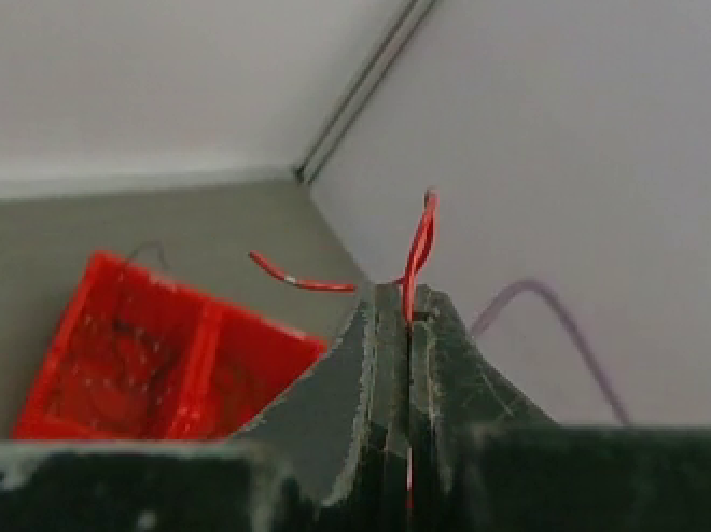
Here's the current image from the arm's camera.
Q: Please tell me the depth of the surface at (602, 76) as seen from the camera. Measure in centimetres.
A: 90.0 cm
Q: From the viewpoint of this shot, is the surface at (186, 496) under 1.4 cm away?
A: No
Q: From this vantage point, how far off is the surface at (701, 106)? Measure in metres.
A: 0.829 m
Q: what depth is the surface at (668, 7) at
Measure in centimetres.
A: 83.8 cm
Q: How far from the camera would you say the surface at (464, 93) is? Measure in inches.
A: 40.5 in
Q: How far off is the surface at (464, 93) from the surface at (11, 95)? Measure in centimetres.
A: 50.8 cm
